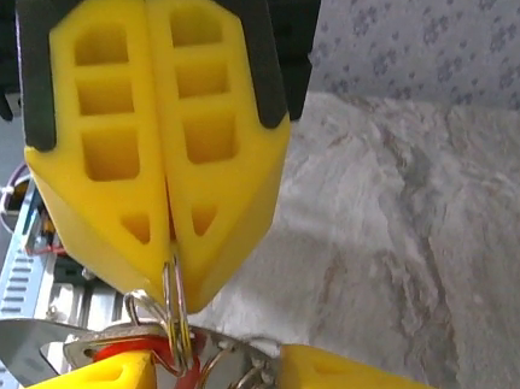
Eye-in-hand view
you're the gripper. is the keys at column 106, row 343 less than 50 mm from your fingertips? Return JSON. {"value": true}
